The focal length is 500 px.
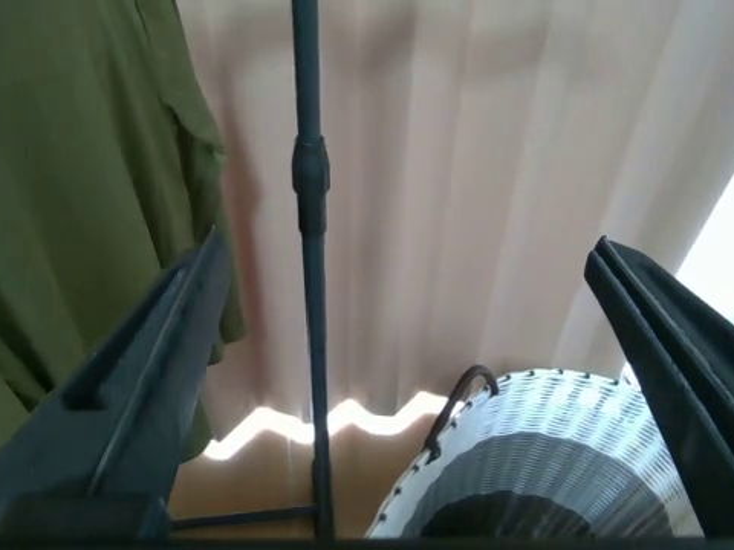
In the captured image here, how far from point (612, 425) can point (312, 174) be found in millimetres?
596

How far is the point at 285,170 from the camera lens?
2.316 ft

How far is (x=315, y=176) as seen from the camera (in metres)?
0.539

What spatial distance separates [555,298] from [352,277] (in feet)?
1.544

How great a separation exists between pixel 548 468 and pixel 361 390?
44.3cm

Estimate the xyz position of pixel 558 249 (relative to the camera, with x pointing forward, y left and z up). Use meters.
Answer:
(0.977, -0.377, 0.049)

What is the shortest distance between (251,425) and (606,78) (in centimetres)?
91.2

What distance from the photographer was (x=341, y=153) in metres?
0.720

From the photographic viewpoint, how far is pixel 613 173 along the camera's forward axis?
873mm

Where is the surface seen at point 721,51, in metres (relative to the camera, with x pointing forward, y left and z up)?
(0.748, -0.539, 0.341)

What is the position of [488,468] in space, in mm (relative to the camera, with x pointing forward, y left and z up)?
(835, -205, -325)

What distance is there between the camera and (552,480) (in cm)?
85.3

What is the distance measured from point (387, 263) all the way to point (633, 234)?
500mm

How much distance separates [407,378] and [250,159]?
65.9 cm

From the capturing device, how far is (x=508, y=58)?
68.7 centimetres

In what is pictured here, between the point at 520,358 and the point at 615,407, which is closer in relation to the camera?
the point at 615,407

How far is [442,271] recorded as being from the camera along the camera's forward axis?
941mm

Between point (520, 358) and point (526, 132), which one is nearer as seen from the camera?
point (526, 132)

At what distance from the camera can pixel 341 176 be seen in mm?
746

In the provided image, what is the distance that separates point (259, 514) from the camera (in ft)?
3.059

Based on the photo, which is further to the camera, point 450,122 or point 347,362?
point 347,362
